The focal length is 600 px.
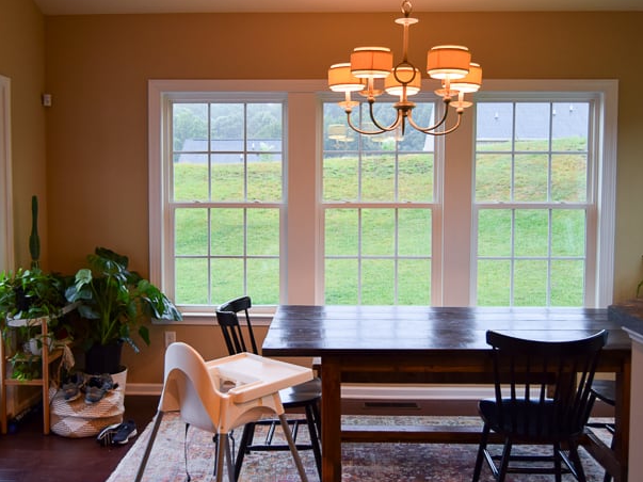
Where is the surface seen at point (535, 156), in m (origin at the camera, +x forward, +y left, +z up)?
(4.15, -1.44, 0.57)

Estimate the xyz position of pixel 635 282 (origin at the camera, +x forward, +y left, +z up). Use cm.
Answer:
(411, -206, -27)

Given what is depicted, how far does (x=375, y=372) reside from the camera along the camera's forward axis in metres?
2.64

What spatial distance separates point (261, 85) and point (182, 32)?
0.64 metres

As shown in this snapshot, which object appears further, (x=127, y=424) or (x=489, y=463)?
(x=127, y=424)

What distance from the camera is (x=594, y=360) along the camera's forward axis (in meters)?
2.44

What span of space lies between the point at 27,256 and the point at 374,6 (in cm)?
276

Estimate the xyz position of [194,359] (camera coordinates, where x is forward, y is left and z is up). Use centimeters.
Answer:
(202, 43, -40)

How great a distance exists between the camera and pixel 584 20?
3.99 meters

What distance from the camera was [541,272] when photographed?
420 cm

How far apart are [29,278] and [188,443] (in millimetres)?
1311

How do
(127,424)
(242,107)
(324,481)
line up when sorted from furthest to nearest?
(242,107) → (127,424) → (324,481)

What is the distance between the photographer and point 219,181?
4151 mm

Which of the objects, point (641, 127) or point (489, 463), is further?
point (641, 127)

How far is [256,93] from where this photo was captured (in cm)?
402

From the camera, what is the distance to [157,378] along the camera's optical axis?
413 centimetres

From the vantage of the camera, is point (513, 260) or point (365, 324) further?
point (513, 260)

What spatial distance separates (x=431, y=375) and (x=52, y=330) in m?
2.30

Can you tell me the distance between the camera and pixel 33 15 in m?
3.80

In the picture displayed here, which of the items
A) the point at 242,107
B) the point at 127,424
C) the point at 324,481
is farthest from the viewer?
the point at 242,107

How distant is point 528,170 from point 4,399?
360 centimetres

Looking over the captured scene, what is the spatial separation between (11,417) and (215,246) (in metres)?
1.64

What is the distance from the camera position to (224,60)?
3.98 meters
